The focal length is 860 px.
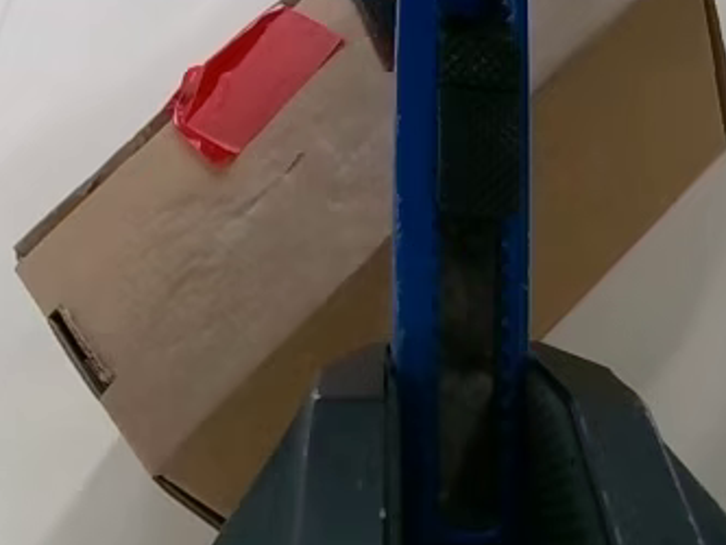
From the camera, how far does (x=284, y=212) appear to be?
0.185 metres

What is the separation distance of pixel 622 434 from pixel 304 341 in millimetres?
95

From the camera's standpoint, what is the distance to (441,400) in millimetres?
84

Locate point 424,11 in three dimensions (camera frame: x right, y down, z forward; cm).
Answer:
(0.7, -2.8, 9.4)

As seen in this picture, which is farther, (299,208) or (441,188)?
(299,208)

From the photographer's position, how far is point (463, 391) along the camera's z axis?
0.275 feet

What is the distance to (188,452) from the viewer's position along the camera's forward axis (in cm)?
15.9

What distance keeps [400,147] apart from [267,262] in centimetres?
9.0

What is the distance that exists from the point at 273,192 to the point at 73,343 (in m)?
0.058

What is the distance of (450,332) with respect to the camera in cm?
8.5

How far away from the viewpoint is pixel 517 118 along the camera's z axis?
0.092 meters

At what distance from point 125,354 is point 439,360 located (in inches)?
4.58

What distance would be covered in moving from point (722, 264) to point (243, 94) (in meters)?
0.123

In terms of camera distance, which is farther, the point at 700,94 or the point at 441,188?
the point at 700,94

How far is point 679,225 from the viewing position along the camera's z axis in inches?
8.26

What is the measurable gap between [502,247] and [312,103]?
0.126 metres

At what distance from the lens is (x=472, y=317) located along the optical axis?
86mm

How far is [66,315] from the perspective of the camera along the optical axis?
0.207 m

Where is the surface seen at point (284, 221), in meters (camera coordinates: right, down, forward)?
(-0.017, -0.011, 0.183)

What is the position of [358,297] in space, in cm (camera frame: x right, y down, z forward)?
(-0.1, 0.5, 16.3)
